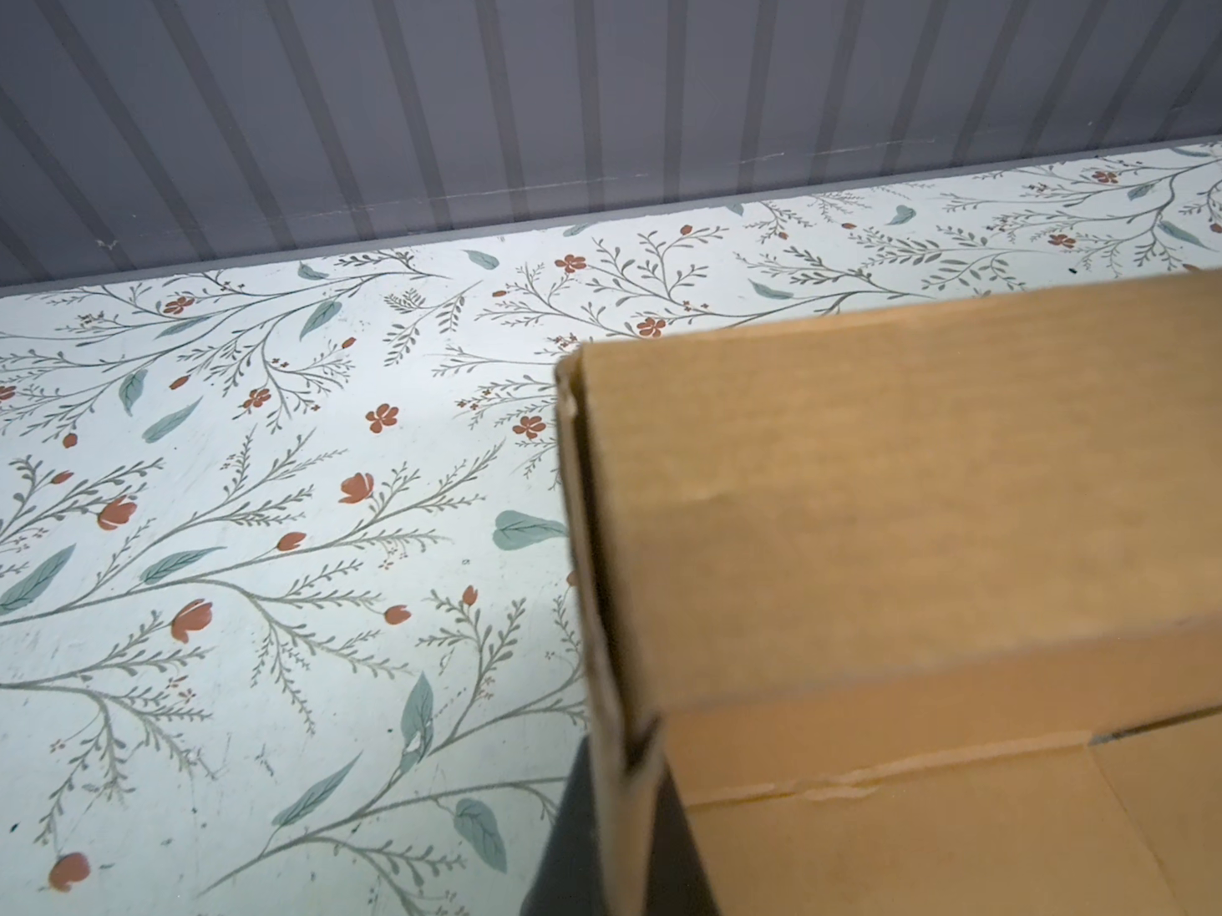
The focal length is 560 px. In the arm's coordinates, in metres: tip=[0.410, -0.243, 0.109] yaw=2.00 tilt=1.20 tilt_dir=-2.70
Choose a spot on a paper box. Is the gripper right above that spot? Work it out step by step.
Paper box: pixel (986, 499)
Where the gripper would land: (626, 854)
Offset right in the image ~ 0.041 m
Offset up in the image ~ 0.010 m
Image right, in the arm's axes = (cos(yaw), sin(yaw)) = (cos(2.00), sin(2.00)) = (-0.416, 0.909)
Image up, in the arm's axes = (-sin(yaw), cos(yaw)) = (-0.909, -0.416)
Move = offset right * image right + offset up * image up = 0.041 * (-0.416, 0.909) + 0.010 * (-0.909, -0.416) = (-0.026, 0.033) m
Goal = tip + move = (0.410, -0.243) + (-0.026, 0.033) = (0.384, -0.210) m
Distance to move = sqrt((-0.026)**2 + 0.033**2) = 0.042 m
Lined up (within 0.02 m)? 0.042 >= 0.02, so no
